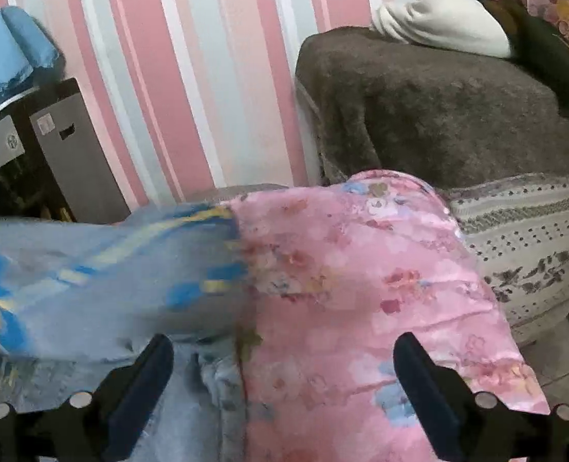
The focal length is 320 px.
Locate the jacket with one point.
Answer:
(85, 281)

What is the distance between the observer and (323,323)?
0.253 meters

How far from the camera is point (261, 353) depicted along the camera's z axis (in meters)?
0.232

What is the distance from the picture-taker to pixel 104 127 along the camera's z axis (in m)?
0.840

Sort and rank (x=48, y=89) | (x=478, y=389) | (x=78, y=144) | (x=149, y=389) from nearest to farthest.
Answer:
(x=149, y=389), (x=478, y=389), (x=48, y=89), (x=78, y=144)

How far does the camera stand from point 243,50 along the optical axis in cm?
73.4

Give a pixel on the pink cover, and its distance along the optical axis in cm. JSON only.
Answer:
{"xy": [358, 295], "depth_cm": 27.3}

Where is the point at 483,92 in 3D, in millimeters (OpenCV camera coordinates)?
(268, -191, 336)

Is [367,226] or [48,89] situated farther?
[48,89]

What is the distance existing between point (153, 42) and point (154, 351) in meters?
0.883

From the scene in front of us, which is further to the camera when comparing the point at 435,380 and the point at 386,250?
the point at 386,250

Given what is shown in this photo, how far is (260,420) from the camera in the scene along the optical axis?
185 mm

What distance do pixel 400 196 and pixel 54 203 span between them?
2.590 feet

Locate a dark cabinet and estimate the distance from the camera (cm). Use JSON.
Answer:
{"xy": [40, 156], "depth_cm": 58.6}

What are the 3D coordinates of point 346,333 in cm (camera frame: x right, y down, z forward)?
(5.0, 8.2, 24.1)

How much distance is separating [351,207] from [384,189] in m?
0.056

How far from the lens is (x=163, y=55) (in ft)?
2.388

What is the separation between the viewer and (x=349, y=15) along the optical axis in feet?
2.217

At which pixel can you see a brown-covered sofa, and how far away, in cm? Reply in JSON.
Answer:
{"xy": [461, 115], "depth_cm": 35.4}

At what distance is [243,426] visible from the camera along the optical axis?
183 mm

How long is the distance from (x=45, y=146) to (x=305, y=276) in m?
0.730
